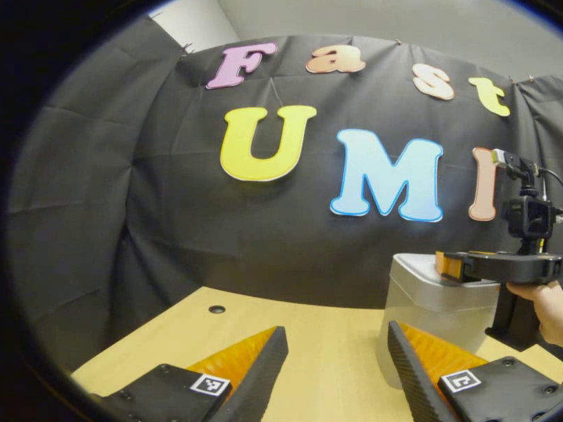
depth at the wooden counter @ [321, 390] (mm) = 317
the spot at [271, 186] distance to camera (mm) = 766
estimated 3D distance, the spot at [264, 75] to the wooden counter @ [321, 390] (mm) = 1200
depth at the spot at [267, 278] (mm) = 787
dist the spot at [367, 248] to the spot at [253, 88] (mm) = 853
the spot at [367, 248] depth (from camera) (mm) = 703
